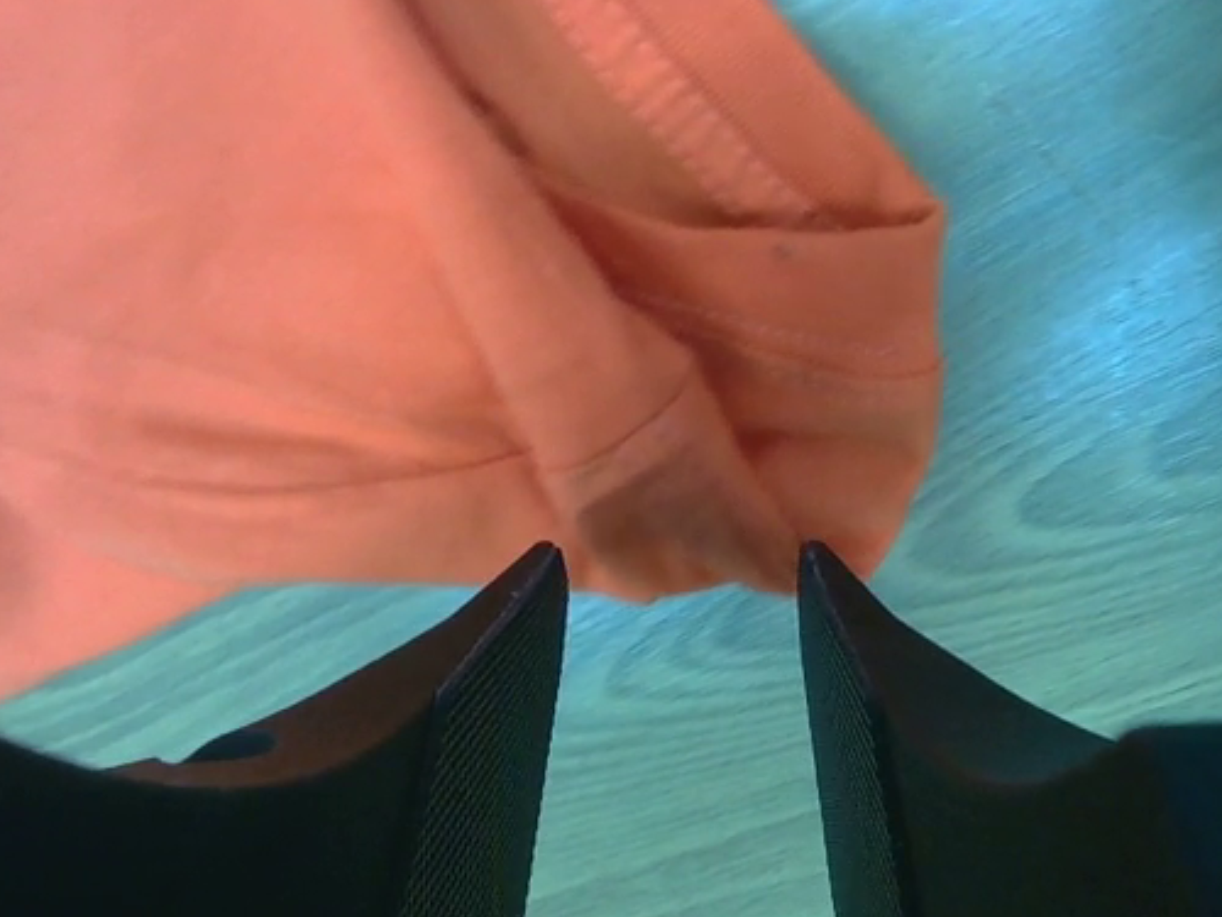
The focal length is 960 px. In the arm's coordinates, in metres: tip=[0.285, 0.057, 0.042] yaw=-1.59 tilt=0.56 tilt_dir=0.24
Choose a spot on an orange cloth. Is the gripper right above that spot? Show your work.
Orange cloth: at (406, 221)
Where the gripper would land: (696, 520)
Offset right in the picture ≈ -0.051 m
Offset up in the picture ≈ 0.049 m
Picture right, in the arm's axes = (cos(yaw), sin(yaw)) = (cos(-1.59), sin(-1.59)) = (-0.019, -1.000)
Picture up, in the arm's axes = (-sin(yaw), cos(yaw)) = (1.000, -0.019)
Move = offset right × picture right + offset up × picture up = -0.051 × (-0.019, -1.000) + 0.049 × (1.000, -0.019) = (0.050, 0.050) m
Goal = tip + move = (0.285, 0.057) + (0.050, 0.050) = (0.335, 0.107) m
Length of the move = √(0.050² + 0.050²) = 0.071 m
Lined up (within 0.02 m)? 0.071 ≥ 0.02, so no
